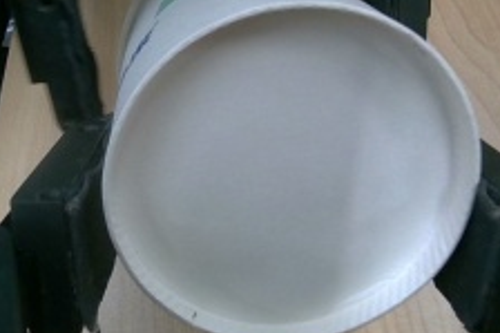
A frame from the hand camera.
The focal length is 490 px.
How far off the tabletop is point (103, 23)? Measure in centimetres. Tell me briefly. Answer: It's 0.0 cm up.
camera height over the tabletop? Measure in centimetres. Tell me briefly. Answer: The camera is at 19.4 cm.
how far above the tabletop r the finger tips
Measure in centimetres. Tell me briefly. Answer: I'd estimate 9.6 cm.
